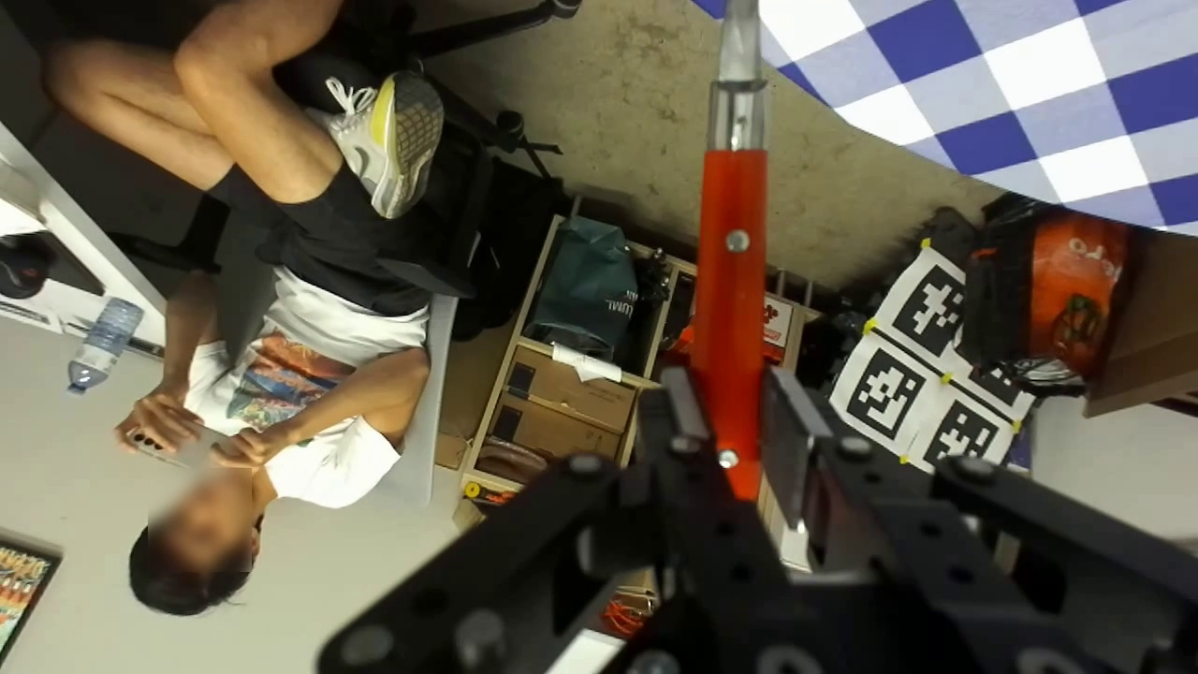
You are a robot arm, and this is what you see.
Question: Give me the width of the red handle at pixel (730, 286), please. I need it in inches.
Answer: 0.6 inches

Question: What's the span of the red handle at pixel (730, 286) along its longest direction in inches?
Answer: 2.7 inches

